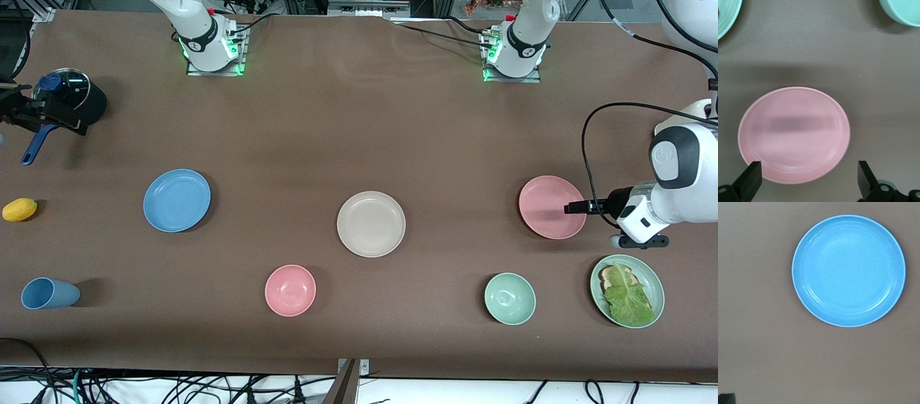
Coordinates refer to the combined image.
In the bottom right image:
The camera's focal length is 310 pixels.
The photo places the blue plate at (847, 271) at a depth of 57 centimeters.
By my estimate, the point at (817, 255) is 56 centimeters from the camera.
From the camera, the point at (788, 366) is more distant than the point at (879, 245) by 9 centimeters.
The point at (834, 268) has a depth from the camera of 57 centimeters.
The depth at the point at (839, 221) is 54 centimeters.
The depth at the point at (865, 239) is 55 centimeters.
